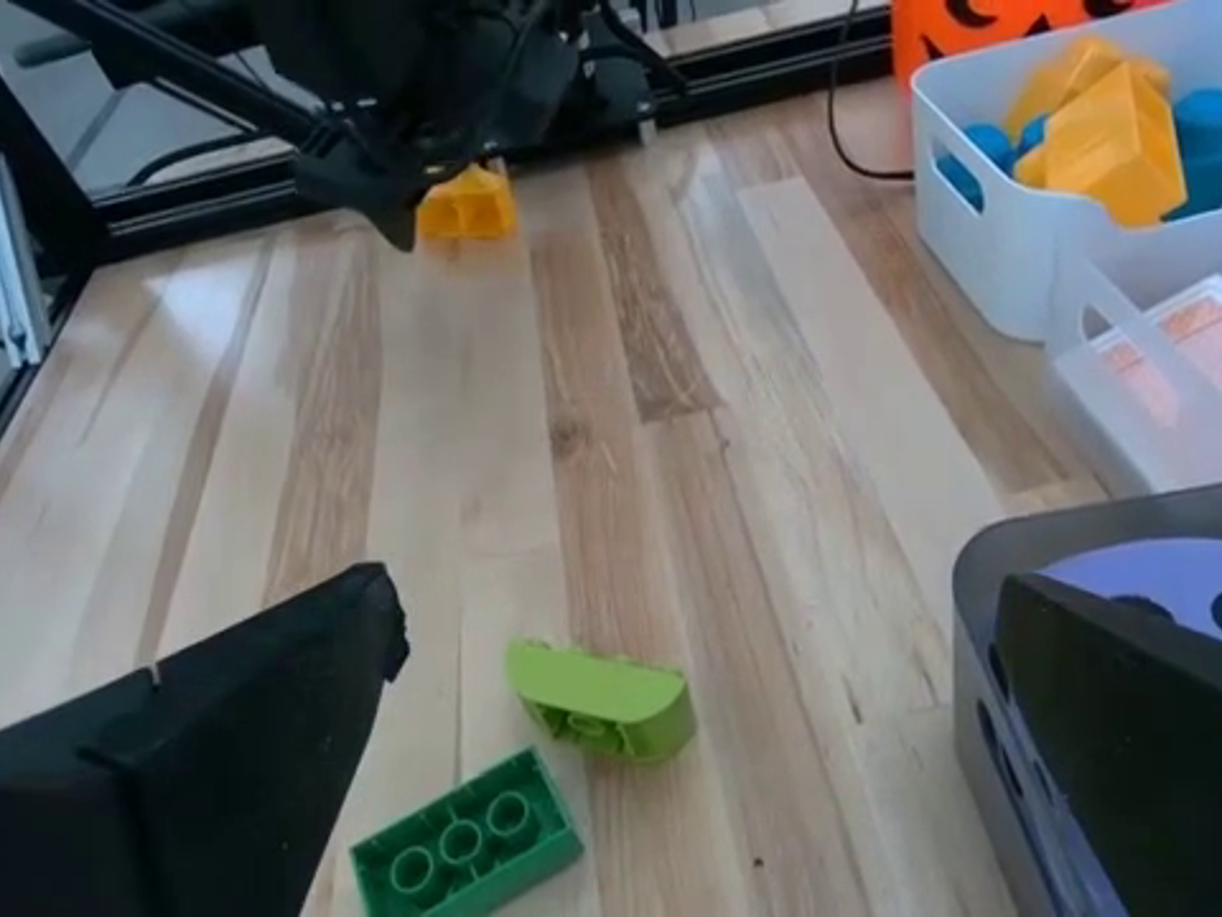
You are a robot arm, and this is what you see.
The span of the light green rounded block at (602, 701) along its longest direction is six centimetres.
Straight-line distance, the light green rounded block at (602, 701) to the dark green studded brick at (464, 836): six centimetres.
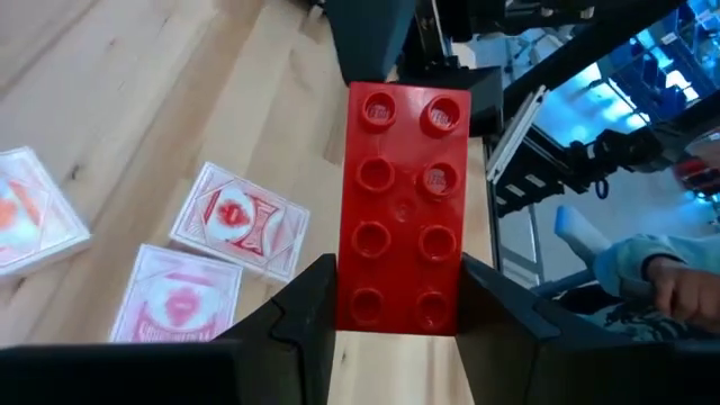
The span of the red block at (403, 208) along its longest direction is six centimetres.
